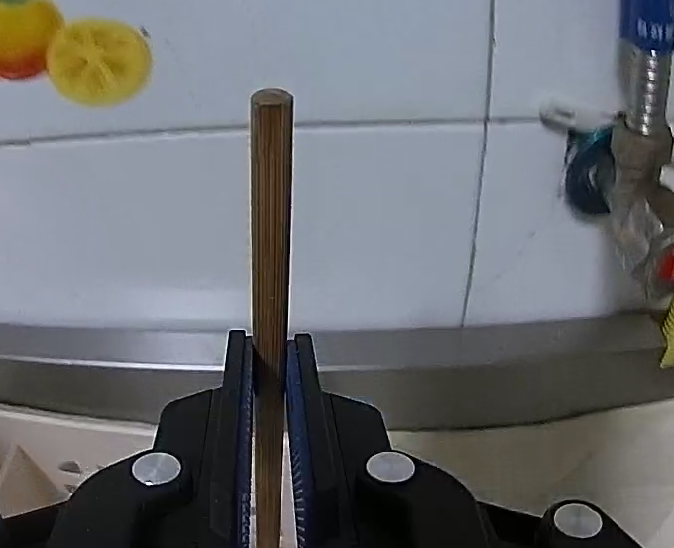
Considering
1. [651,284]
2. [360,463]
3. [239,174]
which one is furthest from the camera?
[239,174]

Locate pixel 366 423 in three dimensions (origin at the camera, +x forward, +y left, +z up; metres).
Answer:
(0.100, -0.005, -0.025)

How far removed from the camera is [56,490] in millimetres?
241

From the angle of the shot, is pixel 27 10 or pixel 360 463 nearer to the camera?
pixel 360 463

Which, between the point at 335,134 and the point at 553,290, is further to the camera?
the point at 553,290

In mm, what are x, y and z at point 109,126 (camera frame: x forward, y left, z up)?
(236, 94, 61)

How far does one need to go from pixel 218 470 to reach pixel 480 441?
9.95 inches

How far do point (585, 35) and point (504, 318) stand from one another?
0.146 m

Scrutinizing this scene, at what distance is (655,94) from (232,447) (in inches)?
7.47

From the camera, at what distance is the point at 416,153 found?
0.809 feet

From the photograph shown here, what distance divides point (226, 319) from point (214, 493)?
0.742 ft

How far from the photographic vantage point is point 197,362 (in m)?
0.294

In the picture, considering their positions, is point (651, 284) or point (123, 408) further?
point (123, 408)

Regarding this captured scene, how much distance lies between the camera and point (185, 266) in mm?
281

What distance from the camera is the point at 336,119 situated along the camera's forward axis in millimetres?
237

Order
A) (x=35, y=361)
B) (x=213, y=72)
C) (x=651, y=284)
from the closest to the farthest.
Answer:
(x=651, y=284)
(x=213, y=72)
(x=35, y=361)

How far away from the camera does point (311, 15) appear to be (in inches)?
8.27

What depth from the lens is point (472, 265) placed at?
11.12 inches

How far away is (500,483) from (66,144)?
0.909 ft

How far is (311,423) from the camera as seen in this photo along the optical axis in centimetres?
9.7

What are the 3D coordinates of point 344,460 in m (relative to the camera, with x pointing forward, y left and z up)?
(0.090, -0.002, -0.028)

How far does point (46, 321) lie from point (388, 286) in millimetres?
183

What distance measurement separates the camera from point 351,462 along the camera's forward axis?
0.295ft
